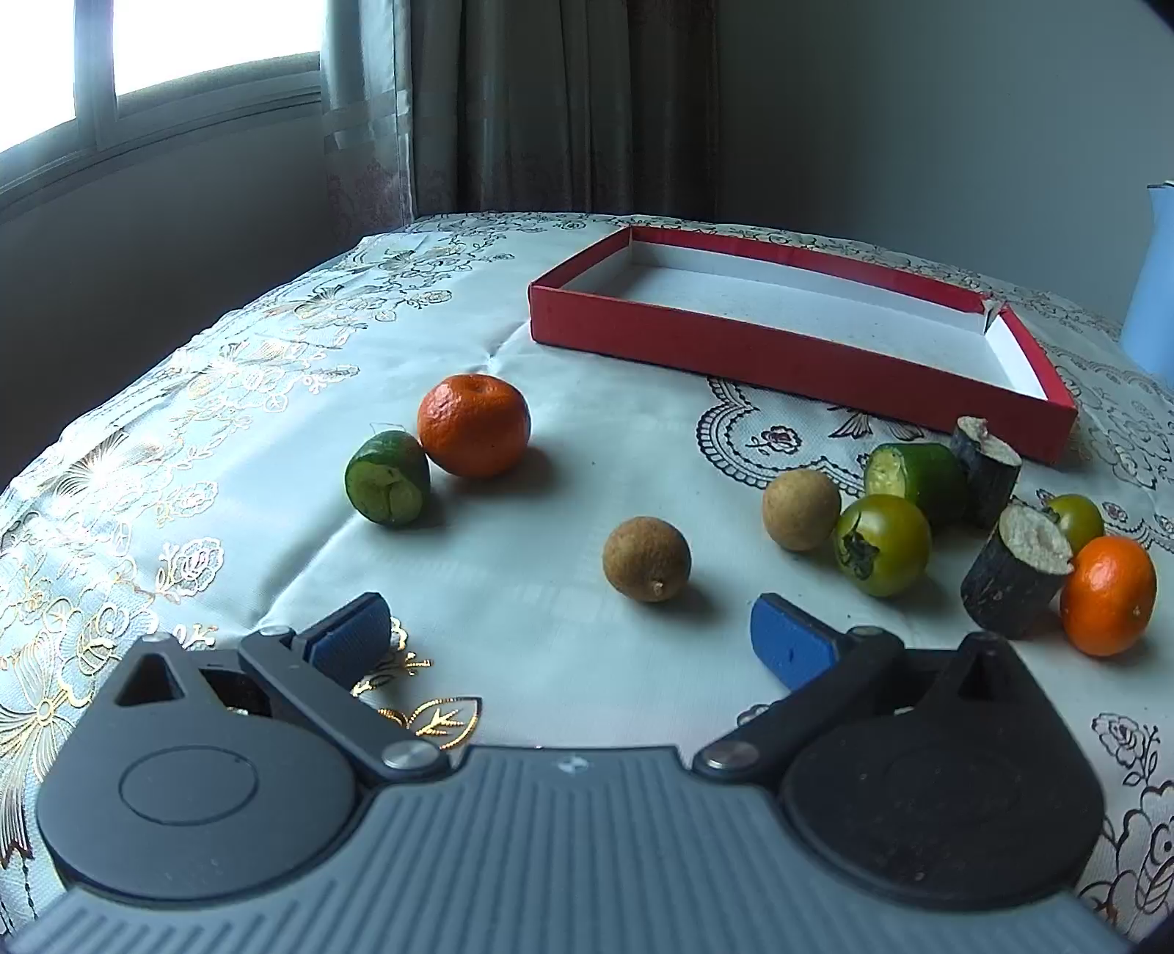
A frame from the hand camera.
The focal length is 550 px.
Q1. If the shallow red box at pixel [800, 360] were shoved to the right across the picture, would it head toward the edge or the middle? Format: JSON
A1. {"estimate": "the edge"}

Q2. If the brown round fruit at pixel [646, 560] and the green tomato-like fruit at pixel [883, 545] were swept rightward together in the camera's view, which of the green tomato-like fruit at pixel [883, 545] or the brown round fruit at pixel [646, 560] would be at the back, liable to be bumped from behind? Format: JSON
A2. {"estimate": "the brown round fruit"}

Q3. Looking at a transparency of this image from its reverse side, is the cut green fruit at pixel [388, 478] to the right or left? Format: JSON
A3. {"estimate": "right"}

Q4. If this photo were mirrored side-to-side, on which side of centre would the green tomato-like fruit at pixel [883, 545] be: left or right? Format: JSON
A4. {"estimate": "left"}

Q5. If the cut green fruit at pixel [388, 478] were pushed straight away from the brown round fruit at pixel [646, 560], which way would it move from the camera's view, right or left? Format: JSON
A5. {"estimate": "left"}

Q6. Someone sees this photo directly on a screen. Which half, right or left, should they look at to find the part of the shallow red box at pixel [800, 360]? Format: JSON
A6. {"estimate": "right"}

